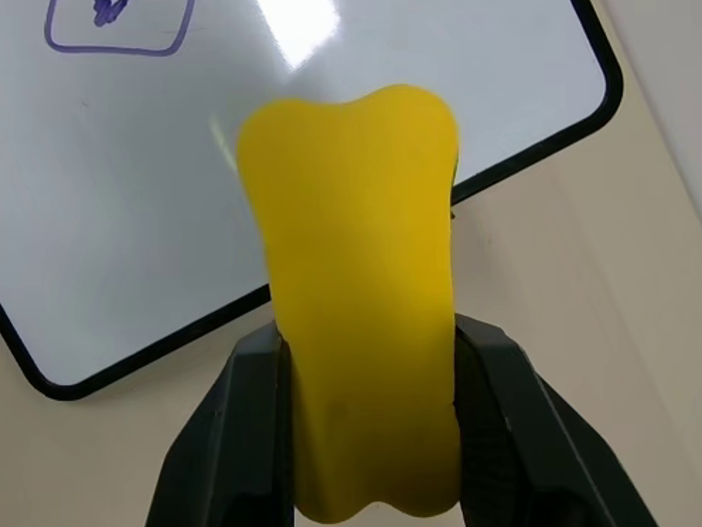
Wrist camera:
Say which is more distant from the camera: the drawing at pixel (121, 3) or point (507, 388). Answer in a sentence.
Of the drawing at pixel (121, 3) and point (507, 388), the more distant from the viewpoint is the drawing at pixel (121, 3).
Estimate depth: point (159, 13). Report lengths in cm. Tell me briefly.
Point (159, 13) appears at a camera distance of 15.9 centimetres.
Checking: how far is point (459, 414) from my camera right now? Report lengths in cm. Tell me briefly.
The range from the camera to point (459, 414) is 8.2 centimetres.
Who is nearer to the camera, point (288, 269) or point (26, 132)? Answer in a sentence.
Between point (288, 269) and point (26, 132), the one more in the foreground is point (288, 269).
